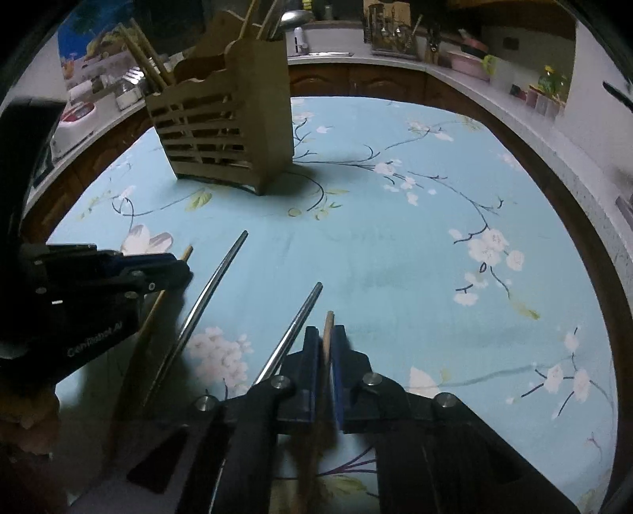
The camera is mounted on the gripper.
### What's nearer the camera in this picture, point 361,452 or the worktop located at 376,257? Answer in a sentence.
Looking at point 361,452 and the worktop located at 376,257, what sits nearer the lens is point 361,452.

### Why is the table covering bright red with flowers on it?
The covering isn't red; it's light blue with a floral pattern.

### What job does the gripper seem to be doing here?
Picking up and sorting chopsticks

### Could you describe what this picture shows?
Black grippers are working over a table with a light blue floral covering, where chopsticks lie near a slatted utensil holder, with a kitchen counter behind.

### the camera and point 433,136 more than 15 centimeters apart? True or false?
true

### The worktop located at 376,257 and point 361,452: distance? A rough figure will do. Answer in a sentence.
The estimated distance from point 361,452 to the worktop located at 376,257 is 12 centimeters.

